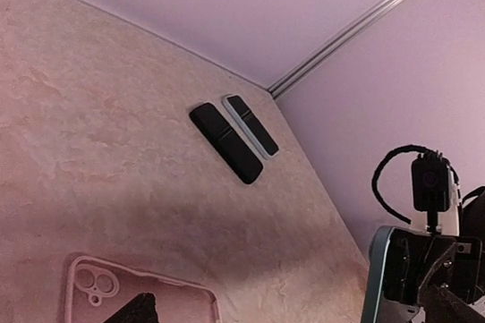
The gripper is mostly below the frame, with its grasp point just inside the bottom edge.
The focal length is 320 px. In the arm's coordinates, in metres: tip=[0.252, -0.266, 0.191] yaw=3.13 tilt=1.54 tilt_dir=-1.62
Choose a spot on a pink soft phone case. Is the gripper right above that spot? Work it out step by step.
Pink soft phone case: pixel (102, 284)
Going straight down, the gripper lands: below the image
Error right in the image ≈ -0.021 m
Error up in the image ≈ 0.078 m
Image right, in the arm's axes = (cos(yaw), sin(yaw)) = (cos(3.13), sin(3.13)) = (-1.000, 0.012)
Image up, in the arm's axes = (-sin(yaw), cos(yaw)) = (-0.012, -1.000)
Move = error right × image right + error up × image up = -0.021 × (-1.000, 0.012) + 0.078 × (-0.012, -1.000) = (0.020, -0.078) m
Goal = tip + move = (0.252, -0.266) + (0.020, -0.078) = (0.272, -0.344) m
Length of the move = √(0.020² + (-0.078)²) = 0.081 m
Lined up (within 0.02 m)? 0.081 ≥ 0.02, so no
